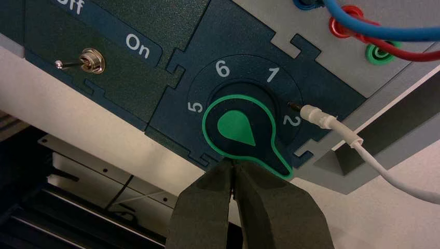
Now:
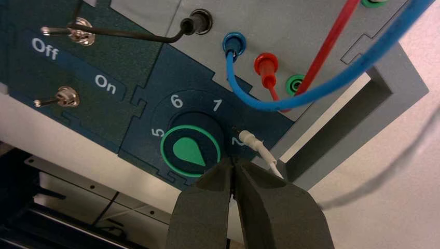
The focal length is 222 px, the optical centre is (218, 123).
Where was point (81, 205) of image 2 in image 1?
[94, 188]
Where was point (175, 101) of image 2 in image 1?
[220, 68]
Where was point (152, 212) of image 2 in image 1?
[165, 199]
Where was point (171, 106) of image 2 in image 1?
[215, 74]
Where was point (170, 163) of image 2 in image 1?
[212, 142]
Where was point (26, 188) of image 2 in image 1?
[41, 168]
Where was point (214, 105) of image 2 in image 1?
[268, 75]
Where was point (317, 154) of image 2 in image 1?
[385, 140]
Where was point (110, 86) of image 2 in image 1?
[143, 48]
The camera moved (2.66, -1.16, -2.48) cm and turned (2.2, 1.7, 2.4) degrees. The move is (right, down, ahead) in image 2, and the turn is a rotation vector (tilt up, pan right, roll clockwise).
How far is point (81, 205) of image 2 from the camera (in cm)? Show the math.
Match in image 1: (94, 188)
Lens distortion: small
Without the rotation = (94, 188) rotated by (-2.2, -1.7, -2.4) degrees = (87, 204)
Parallax in x = 87 - 81 = 6 px, too small to triangulate
Estimated depth ≈ 47.8 cm
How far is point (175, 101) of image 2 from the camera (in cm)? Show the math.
Match in image 1: (220, 68)
Lens distortion: small
Without the rotation = (220, 68) rotated by (-2.2, -1.7, -2.4) degrees = (211, 77)
Parallax in x = 211 - 175 = 36 px
Pixels from centre = 211 - 218 = -7 px
Depth = (focal length × move right - pixels from centre × move ahead) / parallax = (222 × 2.66 - (-7) × (-2.48)) / 36 = (590.52 - 17.36) / 36 = 573.16 / 36 = 15.9 cm
